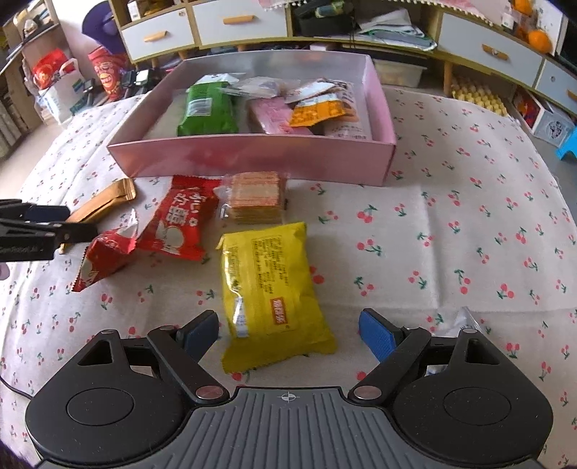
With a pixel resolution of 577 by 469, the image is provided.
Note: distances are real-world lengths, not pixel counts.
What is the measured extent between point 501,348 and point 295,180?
0.21 metres

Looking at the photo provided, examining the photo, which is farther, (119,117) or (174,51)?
(174,51)

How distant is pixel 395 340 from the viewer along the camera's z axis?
3.58 inches

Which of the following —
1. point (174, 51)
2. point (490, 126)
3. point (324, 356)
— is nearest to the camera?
point (324, 356)

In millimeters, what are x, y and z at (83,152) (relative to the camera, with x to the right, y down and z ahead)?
(-296, -140, 285)

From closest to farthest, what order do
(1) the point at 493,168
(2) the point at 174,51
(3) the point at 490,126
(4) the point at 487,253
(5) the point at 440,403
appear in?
(5) the point at 440,403
(4) the point at 487,253
(1) the point at 493,168
(3) the point at 490,126
(2) the point at 174,51

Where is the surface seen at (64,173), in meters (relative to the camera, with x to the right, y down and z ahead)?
(-0.318, -0.107, 0.270)

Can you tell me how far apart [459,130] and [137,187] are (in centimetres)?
35.8

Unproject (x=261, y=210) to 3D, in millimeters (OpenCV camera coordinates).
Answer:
(-20, -27, 187)

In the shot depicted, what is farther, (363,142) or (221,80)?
(221,80)

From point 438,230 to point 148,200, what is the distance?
246 millimetres

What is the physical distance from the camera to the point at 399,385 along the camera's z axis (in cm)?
6.0

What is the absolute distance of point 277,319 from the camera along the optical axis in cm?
14.2

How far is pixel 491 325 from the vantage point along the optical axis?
143 mm

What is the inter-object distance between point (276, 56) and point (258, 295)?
0.30m

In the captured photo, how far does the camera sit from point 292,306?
0.15 m

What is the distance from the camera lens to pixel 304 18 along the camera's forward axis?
0.70 meters

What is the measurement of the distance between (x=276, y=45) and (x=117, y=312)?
1.09 metres

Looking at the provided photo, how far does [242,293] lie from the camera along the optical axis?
0.488ft

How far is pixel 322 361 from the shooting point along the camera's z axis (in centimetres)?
14.7

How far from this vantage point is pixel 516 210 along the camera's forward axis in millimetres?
187

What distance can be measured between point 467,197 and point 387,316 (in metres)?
0.14

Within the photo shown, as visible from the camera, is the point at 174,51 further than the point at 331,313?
Yes
